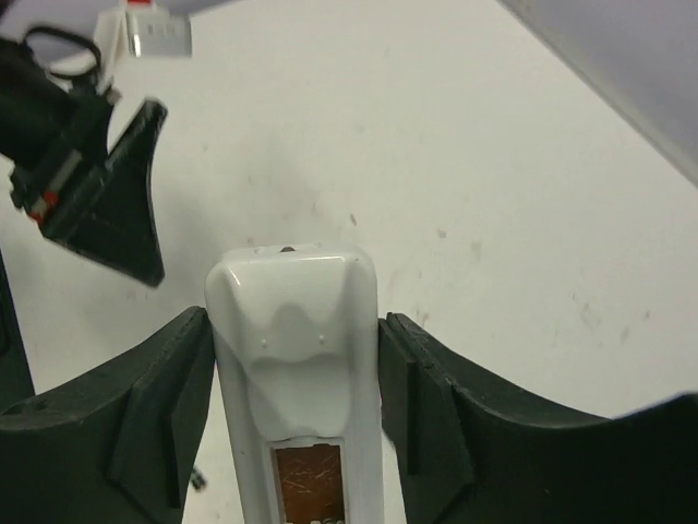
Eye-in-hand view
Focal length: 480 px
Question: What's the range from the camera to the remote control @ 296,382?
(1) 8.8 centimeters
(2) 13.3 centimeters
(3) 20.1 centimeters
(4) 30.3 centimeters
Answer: 2

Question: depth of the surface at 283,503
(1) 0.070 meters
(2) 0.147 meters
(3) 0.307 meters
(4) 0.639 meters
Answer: 2

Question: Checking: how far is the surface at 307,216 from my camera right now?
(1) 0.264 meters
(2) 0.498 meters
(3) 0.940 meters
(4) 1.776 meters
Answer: 2

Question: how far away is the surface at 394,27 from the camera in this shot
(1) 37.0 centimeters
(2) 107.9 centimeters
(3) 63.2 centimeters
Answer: 3

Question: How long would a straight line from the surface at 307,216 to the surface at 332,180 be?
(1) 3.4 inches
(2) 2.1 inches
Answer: 2

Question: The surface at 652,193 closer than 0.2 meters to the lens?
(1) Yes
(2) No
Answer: 2

